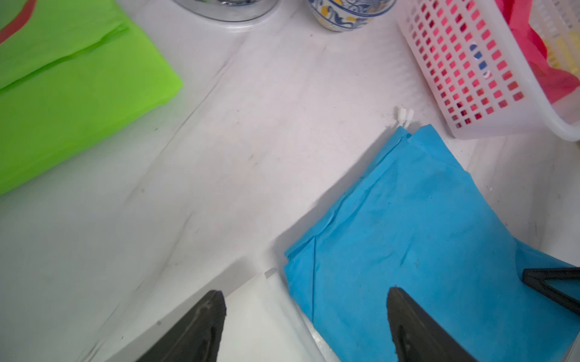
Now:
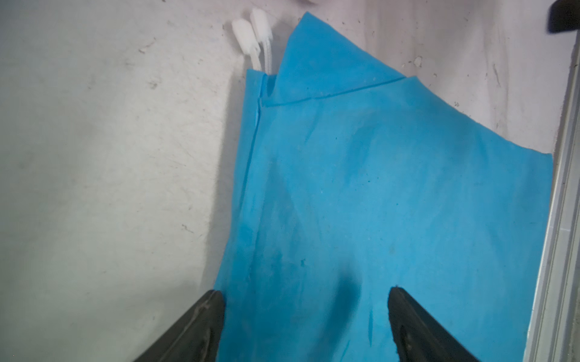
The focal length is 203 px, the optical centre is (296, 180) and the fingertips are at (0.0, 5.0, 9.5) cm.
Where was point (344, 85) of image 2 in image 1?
[437, 156]
